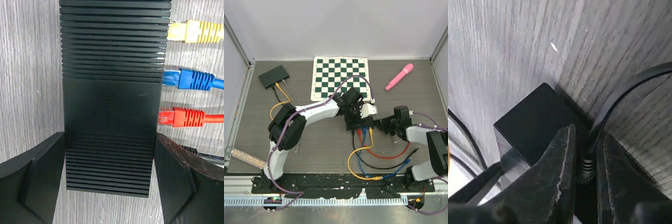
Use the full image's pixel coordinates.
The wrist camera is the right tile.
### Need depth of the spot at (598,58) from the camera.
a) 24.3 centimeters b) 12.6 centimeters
b

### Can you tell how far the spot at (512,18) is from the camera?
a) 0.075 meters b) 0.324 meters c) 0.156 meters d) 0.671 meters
c

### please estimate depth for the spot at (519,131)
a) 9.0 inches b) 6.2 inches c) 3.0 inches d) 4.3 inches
b

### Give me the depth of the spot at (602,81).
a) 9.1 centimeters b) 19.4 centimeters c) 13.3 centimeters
c

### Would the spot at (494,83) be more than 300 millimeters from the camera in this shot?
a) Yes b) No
b

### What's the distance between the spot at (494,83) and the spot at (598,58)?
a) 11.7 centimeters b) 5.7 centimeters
a

